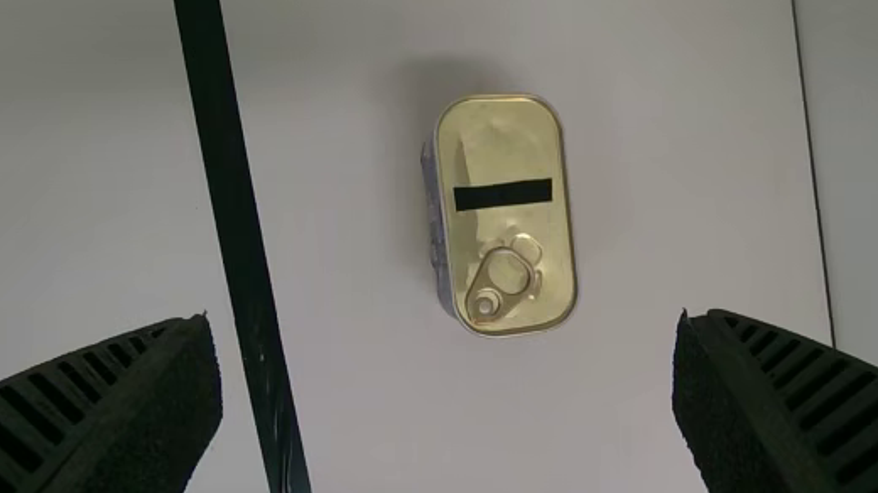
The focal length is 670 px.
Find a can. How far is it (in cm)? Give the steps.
Pixel: (502, 257)
Endpoints: (487, 96), (510, 333)
Size in pixels = sqrt((510 - 487)^2 + (333 - 96)^2) = 238 px
Physical size ≈ 9.9 cm
Distance = focal length * physical size / size in pixels = 670 * 9.9 / 238 = 27.9 cm
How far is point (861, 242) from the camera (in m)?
0.359
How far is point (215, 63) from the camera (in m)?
0.289
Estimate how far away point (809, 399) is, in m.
0.087
